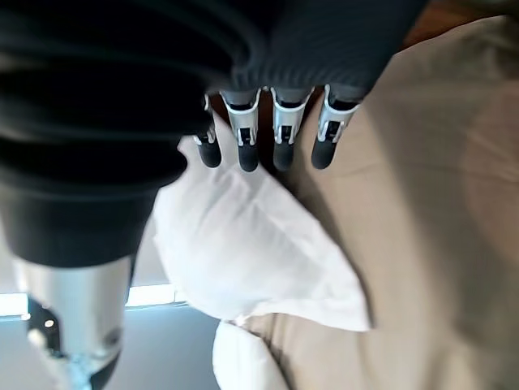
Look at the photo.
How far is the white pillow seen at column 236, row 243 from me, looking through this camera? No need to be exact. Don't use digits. Forty-five centimetres
